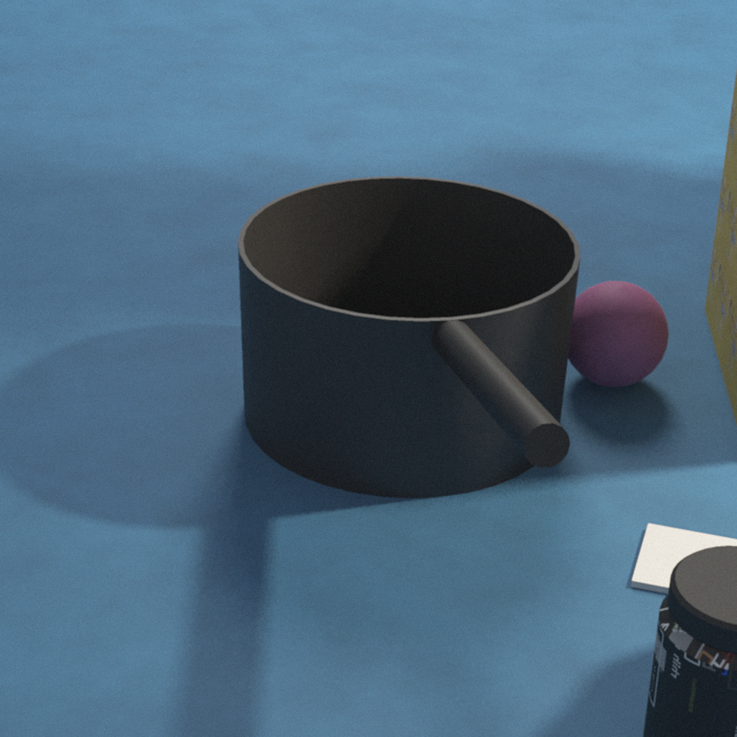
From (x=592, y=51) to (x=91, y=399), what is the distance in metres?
0.790

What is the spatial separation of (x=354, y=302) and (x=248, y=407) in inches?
5.30

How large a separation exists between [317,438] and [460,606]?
14.2 cm

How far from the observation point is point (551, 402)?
1042 millimetres

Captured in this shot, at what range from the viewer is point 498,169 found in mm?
1447

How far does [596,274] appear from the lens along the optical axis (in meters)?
1.281

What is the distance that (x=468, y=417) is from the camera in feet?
3.266

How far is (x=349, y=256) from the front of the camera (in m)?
1.148

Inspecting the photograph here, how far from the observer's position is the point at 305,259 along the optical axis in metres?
1.130

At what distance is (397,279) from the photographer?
1.162 metres

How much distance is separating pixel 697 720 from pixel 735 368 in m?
0.390

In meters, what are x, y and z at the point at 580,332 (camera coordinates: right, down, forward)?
(0.131, -0.022, 1.105)

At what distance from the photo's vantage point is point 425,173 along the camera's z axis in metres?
1.436

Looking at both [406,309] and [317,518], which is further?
[406,309]

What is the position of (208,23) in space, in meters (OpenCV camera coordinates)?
(-0.158, -0.340, 1.757)

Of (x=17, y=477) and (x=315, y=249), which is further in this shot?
(x=315, y=249)

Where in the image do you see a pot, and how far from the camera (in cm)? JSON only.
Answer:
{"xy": [398, 372], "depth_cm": 97.4}

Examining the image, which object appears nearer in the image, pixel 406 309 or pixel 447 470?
pixel 447 470
